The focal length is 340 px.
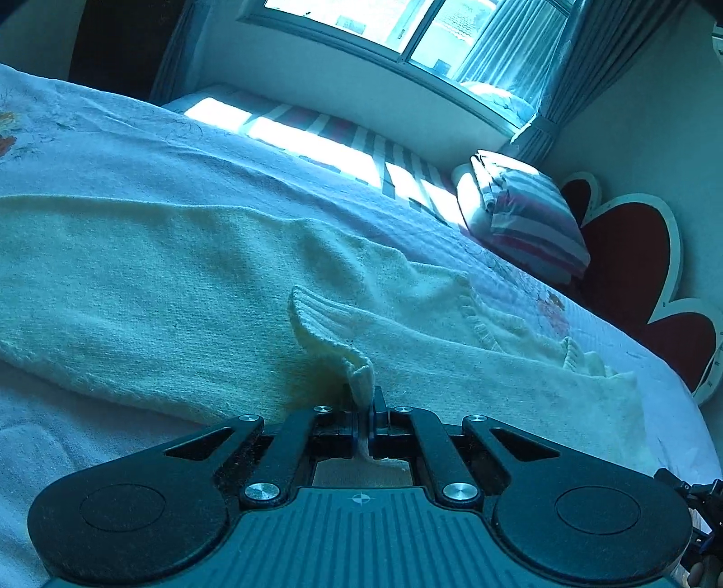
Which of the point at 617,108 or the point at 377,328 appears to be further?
the point at 617,108

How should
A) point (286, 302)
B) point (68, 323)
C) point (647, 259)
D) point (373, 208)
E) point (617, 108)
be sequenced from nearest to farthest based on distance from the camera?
point (68, 323) → point (286, 302) → point (373, 208) → point (647, 259) → point (617, 108)

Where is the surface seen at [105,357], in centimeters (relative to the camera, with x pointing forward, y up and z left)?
(11.1, -1.9, 10.6)

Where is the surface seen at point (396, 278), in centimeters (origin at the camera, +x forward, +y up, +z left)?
(22.4, 2.2, -2.3)

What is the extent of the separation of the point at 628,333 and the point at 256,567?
1426 millimetres

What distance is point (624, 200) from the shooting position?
1147mm

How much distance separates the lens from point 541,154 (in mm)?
1500

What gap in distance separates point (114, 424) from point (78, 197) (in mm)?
143

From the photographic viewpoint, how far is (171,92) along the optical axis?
48.73 inches

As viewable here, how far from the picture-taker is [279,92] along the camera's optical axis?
4.713 feet

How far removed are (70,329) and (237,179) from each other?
0.555ft

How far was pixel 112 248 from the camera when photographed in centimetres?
14.5

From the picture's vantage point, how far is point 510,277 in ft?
1.116

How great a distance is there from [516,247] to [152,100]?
185.4cm

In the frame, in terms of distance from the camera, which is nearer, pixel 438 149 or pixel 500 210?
pixel 500 210

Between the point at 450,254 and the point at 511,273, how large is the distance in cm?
9.8

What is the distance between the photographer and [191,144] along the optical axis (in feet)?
0.801

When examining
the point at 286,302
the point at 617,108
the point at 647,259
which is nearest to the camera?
the point at 286,302

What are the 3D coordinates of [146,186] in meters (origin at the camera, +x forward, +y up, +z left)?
(0.187, 0.085, 0.147)

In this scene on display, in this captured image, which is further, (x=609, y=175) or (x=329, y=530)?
(x=609, y=175)

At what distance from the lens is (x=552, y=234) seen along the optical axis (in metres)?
1.102

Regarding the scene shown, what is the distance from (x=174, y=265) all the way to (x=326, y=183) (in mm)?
173

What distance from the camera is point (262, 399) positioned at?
0.447 feet
